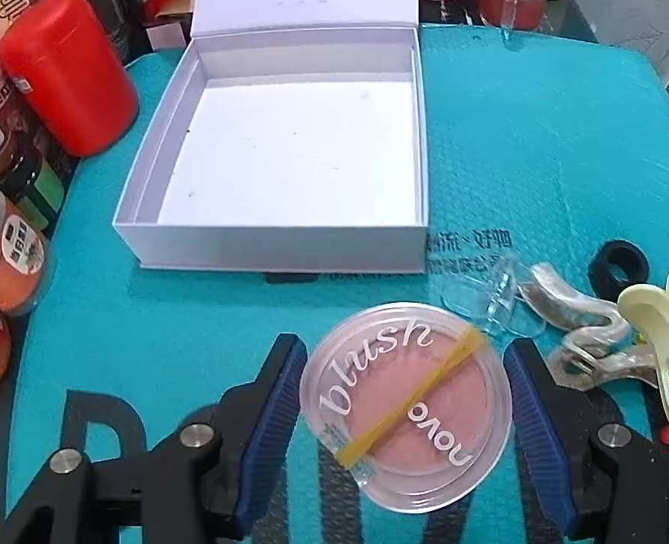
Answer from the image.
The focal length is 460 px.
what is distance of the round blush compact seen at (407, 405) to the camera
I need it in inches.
roughly 4.4 in
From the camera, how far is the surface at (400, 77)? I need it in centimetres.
roughly 42.2 cm
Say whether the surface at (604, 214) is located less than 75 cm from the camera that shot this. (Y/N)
Y
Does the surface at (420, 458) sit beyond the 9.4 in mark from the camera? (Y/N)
N
